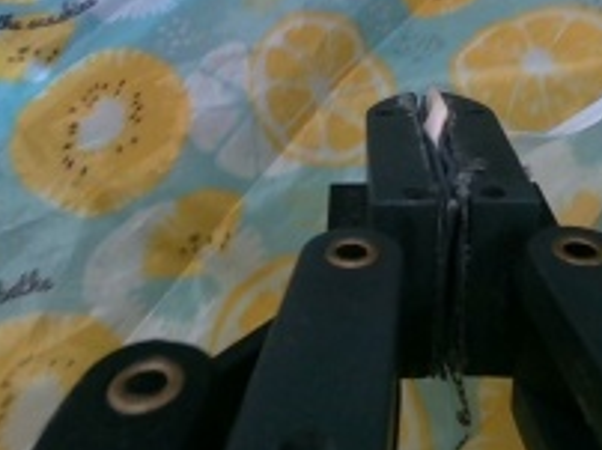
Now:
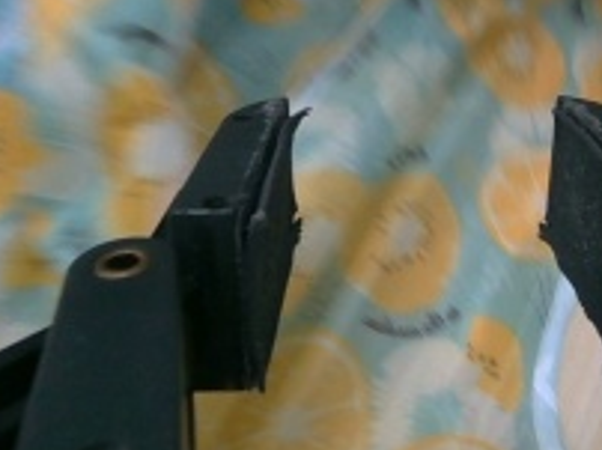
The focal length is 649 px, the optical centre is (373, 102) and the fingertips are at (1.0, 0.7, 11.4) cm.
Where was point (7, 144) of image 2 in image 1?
[148, 112]
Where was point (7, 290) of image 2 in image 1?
[147, 277]
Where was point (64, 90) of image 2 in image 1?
[209, 61]
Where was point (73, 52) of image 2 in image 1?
[221, 21]
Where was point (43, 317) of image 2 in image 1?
[188, 309]
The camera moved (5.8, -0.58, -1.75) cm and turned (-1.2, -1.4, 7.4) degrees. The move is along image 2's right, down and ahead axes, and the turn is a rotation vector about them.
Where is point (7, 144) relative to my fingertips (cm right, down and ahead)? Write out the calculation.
Match in image 1: (148, 112)
Lens distortion: small
Corrected for the turn = (148, 112) rotated by (1.2, 1.4, -7.4) degrees = (168, 126)
Shift in x = 168 - 7 = 161 px
Pixels from centre = 168 - 373 = -205 px
Depth = (focal length * move right - pixels from centre * move ahead) / shift = (649 * 5.8 - (-205) * (-1.75)) / 161 = (3764.2 - 358.75) / 161 = 3405.45 / 161 = 21.2 cm
Right of the camera = (x - centre x) * depth / focal length = (7 - 373) * 21.2 / 649 = -12.0 cm
Down from the camera = (y - centre y) * depth / focal length = (144 - 102) * 21.2 / 649 = 1.4 cm
From the fingertips = (right, down, depth) - fingertips = (-12.0, 1.4, 21.2) - (1.0, 0.7, 11.4) = (-13.0, 0.7, 9.8) cm
Between the fingers? no
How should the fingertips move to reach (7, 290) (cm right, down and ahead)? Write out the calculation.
Match in image 1: (147, 277)
Lens distortion: small
Corrected for the turn = (147, 277) rotated by (1.2, 1.4, -7.4) degrees = (189, 287)
Shift in x = 189 - 7 = 182 px
Pixels from centre = 189 - 373 = -184 px
Depth = (focal length * move right - pixels from centre * move ahead) / shift = (649 * 5.8 - (-184) * (-1.75)) / 182 = (3764.2 - 322) / 182 = 3442.2 / 182 = 18.9 cm
Right of the camera = (x - centre x) * depth / focal length = (7 - 373) * 18.9 / 649 = -10.7 cm
Down from the camera = (y - centre y) * depth / focal length = (290 - 102) * 18.9 / 649 = 5.5 cm
From the fingertips = (right, down, depth) - fingertips = (-10.7, 5.5, 18.9) - (1.0, 0.7, 11.4) = (-11.7, 4.8, 7.5) cm
Between the fingers? no
